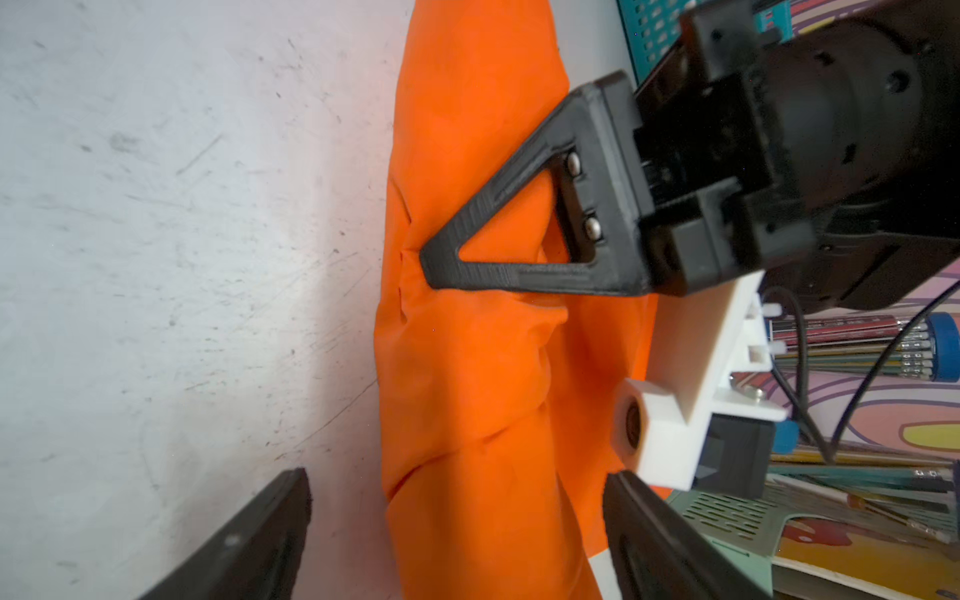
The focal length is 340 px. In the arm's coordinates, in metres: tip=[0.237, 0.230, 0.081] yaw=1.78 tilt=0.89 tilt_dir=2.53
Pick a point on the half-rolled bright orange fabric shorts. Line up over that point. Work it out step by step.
Half-rolled bright orange fabric shorts: at (468, 396)
Spot straight below the gripper: (383, 446)
Offset right in the picture ~ 0.014 m
Offset up in the picture ~ 0.021 m
Picture right, in the arm's axes = (cos(yaw), sin(yaw)) = (cos(1.78), sin(1.78)) = (-0.208, 0.978)
Picture up, in the arm's axes = (-sin(yaw), cos(yaw)) = (-0.978, -0.208)
Move = offset right * picture right + offset up * picture up = 0.014 * (-0.208, 0.978) + 0.021 * (-0.978, -0.208) = (-0.023, 0.009) m
Goal = tip + move = (0.237, 0.230) + (-0.023, 0.009) = (0.214, 0.239) m
Distance to move = sqrt((-0.023)**2 + 0.009**2) = 0.025 m
Lined up to begin with (within 0.02 m)? 0.025 >= 0.02, so no
